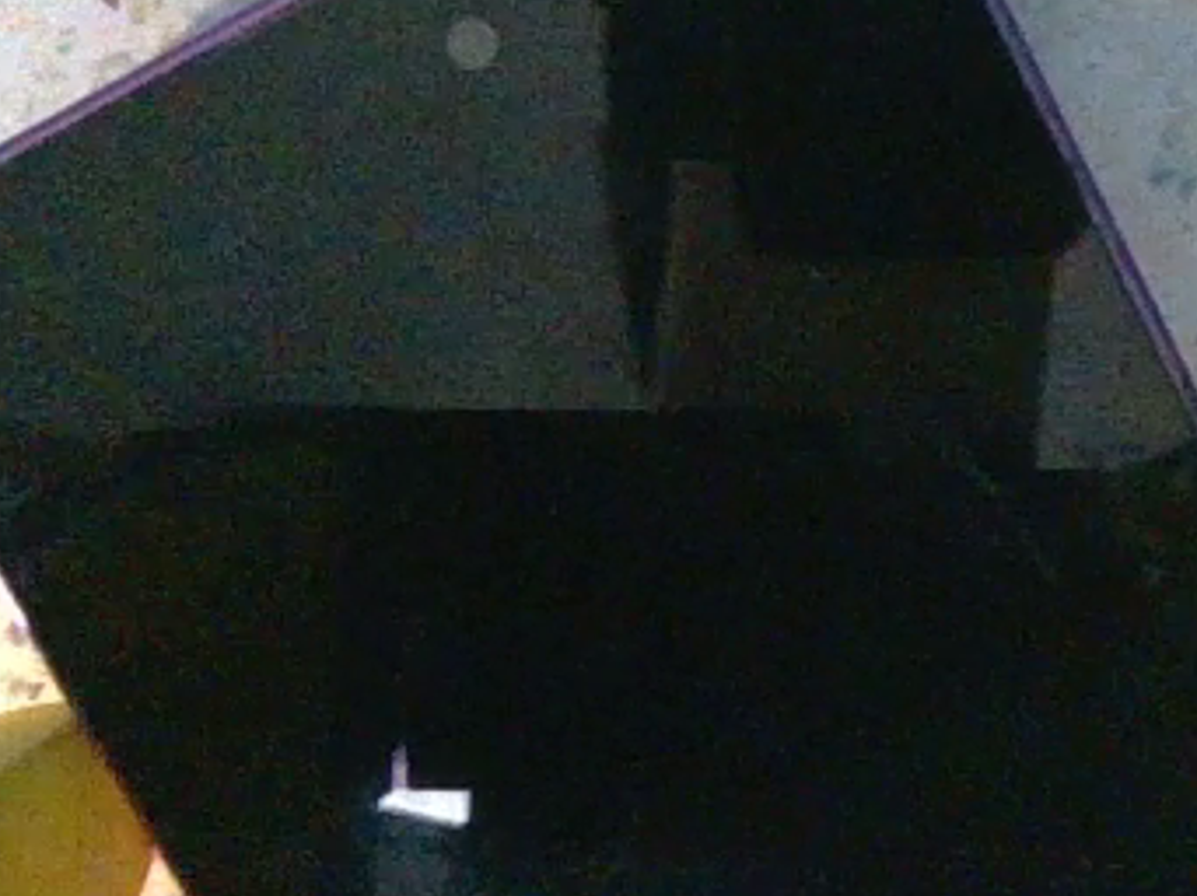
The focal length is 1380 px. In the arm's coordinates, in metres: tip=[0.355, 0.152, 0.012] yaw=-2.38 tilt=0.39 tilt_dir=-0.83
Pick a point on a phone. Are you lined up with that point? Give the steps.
Phone: at (554, 460)
Spot straight below the gripper: (823, 771)
Offset right in the picture ≈ -0.017 m
Offset up in the picture ≈ 0.023 m
Picture right, in the arm's axes = (cos(yaw), sin(yaw)) = (cos(-2.38), sin(-2.38)) = (-0.724, -0.690)
Picture up, in the arm's axes = (-sin(yaw), cos(yaw)) = (0.690, -0.724)
Move = offset right · picture right + offset up · picture up = -0.017 · (-0.724, -0.690) + 0.023 · (0.690, -0.724) = (0.028, -0.005) m
Target = tip + move = (0.355, 0.152) + (0.028, -0.005) = (0.383, 0.147) m
Distance to move = √(0.028² + (-0.005)²) = 0.028 m
Lined up (within 0.02 m)? 0.028 ≥ 0.02, so no
